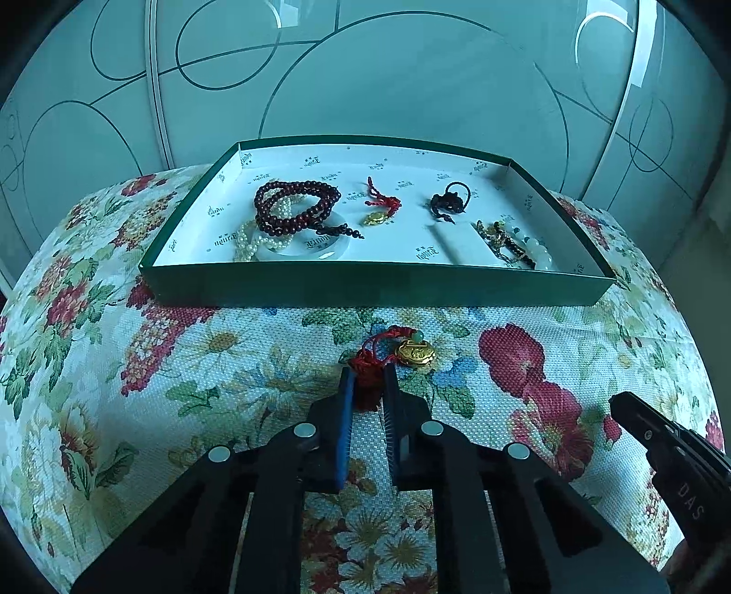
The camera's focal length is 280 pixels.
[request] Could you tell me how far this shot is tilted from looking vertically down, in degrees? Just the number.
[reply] 41
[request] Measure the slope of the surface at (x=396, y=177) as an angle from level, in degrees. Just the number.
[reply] 2
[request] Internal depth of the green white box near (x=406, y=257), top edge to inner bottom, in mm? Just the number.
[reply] 34
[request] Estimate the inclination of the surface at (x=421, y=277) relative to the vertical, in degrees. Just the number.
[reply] 3
